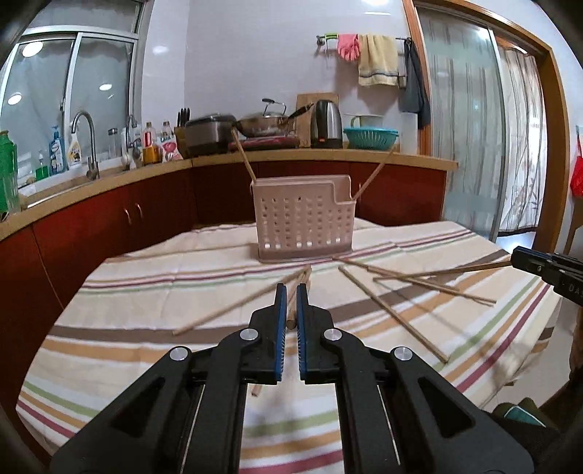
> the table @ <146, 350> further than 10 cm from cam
yep
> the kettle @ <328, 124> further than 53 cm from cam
yep
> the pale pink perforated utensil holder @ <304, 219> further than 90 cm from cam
nope
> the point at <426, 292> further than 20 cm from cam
yep
